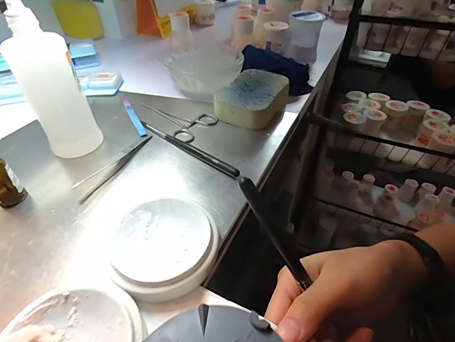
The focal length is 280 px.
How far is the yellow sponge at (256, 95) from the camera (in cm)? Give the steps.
Edge pixels: (214, 99), (287, 99)
Real span across the line of sight ≈ 10.7 cm
Apparent span = 287 - 214 = 73 px
Distance from the camera = focal length · real span / apparent span = 280 · 10.7 / 73 = 41.0 cm
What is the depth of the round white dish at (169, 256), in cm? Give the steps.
Edge pixels: (108, 250), (217, 250)
Real span across the line of sight ≈ 9.1 cm
Apparent span = 217 - 108 = 109 px
Distance from the camera = focal length · real span / apparent span = 280 · 9.1 / 109 = 23.4 cm
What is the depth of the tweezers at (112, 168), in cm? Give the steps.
Edge pixels: (78, 201), (152, 136)
Real span across the line of sight ≈ 11.3 cm
Apparent span = √((152 - 78)² + (201 - 136)²) = 98 px
Distance from the camera = focal length · real span / apparent span = 280 · 11.3 / 98 = 32.3 cm
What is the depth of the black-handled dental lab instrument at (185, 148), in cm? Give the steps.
Edge pixels: (142, 124), (239, 176)
Real span across the line of sight ≈ 13.4 cm
Apparent span = √((239 - 142)² + (176 - 124)²) = 110 px
Distance from the camera = focal length · real span / apparent span = 280 · 13.4 / 110 = 34.1 cm
